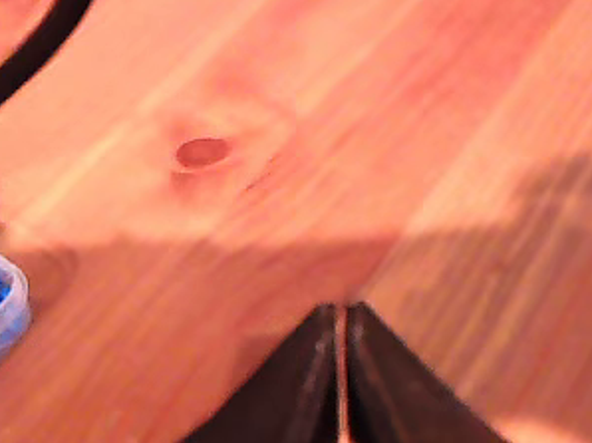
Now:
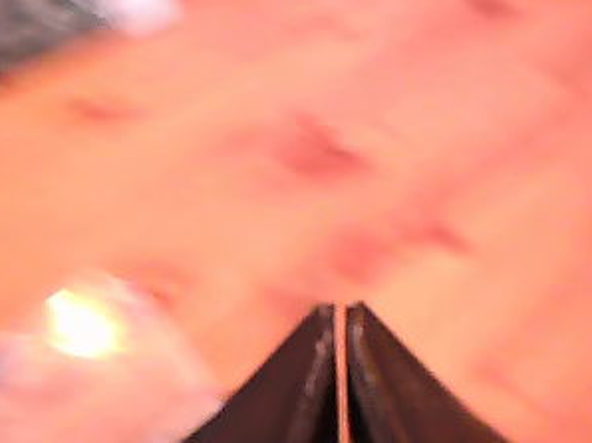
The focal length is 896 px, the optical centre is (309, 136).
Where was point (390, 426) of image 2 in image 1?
on the gripper
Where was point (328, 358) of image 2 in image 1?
on the gripper
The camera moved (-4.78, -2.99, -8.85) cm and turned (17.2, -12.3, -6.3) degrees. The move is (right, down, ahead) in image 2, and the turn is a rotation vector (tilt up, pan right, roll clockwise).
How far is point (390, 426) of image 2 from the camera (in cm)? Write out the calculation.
In image 1: it moves with the camera, so can't triangulate
Estimated depth ≈ 9.4 cm
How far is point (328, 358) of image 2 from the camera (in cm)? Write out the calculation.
In image 1: it moves with the camera, so can't triangulate
Estimated depth ≈ 11.2 cm
